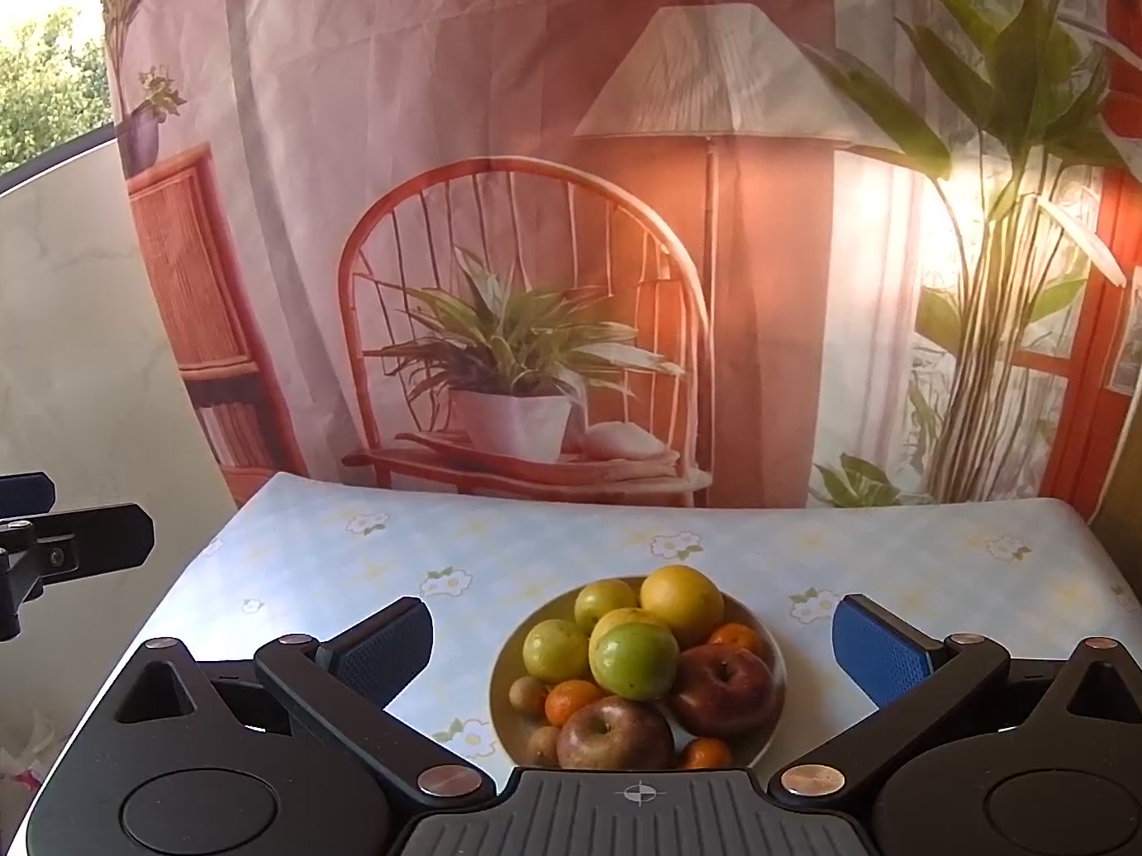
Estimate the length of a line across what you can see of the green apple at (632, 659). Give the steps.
Actual size ≈ 5.1 cm
Opposite edges: (593, 650), (675, 669)
Size in the image = √((675 - 593)² + (669 - 650)²) = 84 px
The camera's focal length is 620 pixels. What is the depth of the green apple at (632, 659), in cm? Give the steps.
Depth = focal length · actual size / size in the image = 620 · 5.1 / 84 = 37.6 cm
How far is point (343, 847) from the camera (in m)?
0.044
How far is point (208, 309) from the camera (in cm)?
62.6
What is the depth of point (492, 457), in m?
0.691
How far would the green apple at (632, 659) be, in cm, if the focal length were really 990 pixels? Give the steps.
Depth = focal length · actual size / size in the image = 990 · 5.1 / 84 = 60.1 cm
